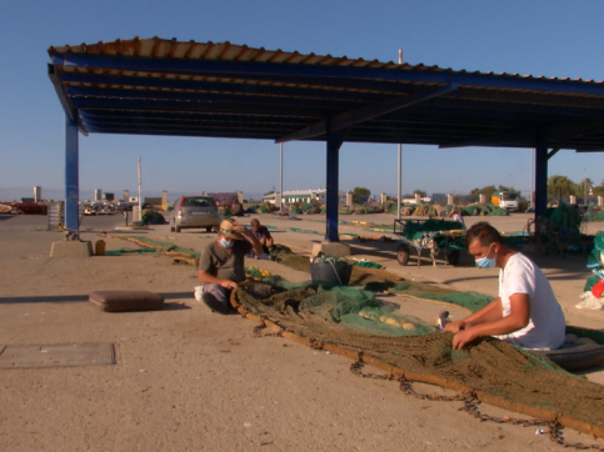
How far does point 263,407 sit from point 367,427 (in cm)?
84

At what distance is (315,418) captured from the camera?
4.42m

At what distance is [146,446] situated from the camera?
393 cm

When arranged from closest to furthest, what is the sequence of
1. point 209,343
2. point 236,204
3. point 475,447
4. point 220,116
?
point 475,447, point 209,343, point 220,116, point 236,204

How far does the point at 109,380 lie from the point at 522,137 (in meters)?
15.5

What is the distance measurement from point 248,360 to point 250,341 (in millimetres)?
776

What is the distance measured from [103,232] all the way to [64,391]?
19.4 m

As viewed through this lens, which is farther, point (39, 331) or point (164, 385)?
point (39, 331)

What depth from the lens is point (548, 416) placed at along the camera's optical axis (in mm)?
4122

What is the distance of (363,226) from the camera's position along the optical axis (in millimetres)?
32246

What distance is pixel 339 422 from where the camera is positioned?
4344 millimetres

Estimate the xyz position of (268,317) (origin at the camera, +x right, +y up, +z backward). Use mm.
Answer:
(-404, -1110, -7541)

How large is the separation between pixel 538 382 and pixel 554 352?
69cm

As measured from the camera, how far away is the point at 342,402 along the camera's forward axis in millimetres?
4753

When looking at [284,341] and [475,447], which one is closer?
[475,447]

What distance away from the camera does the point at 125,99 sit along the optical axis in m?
13.4

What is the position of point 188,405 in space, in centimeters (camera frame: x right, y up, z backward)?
(-85, -135, -471)

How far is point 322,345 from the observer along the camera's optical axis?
628 centimetres

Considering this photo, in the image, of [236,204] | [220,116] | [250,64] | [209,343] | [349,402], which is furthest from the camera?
[236,204]

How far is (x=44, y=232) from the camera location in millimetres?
24349

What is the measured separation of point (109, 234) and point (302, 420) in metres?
20.8

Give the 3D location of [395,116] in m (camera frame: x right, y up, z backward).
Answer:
(2.30, 2.67, -15.16)
